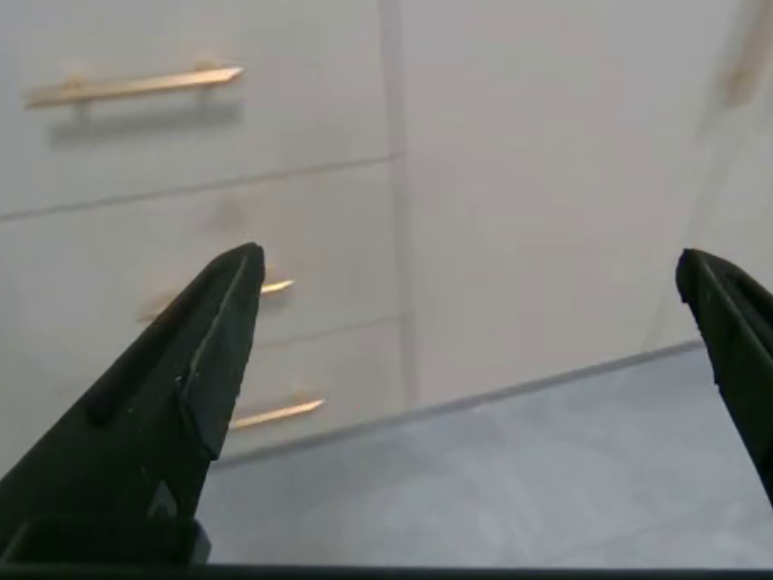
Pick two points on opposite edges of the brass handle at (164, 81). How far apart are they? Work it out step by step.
Real size ≈ 16.4 cm
Edges: (26, 96), (240, 74)
Apparent size = √((240 − 26)² + (96 − 74)²) = 215 px
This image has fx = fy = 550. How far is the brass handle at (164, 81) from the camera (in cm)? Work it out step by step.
Distance = focal length × real size ÷ apparent size = 550 × 16.4 ÷ 215 = 42.0 cm
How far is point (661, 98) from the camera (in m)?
0.633
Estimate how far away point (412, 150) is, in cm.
57.7
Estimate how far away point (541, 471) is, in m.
0.907
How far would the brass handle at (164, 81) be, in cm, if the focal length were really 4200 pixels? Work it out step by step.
Distance = focal length × real size ÷ apparent size = 4200 × 16.4 ÷ 215 = 320.4 cm
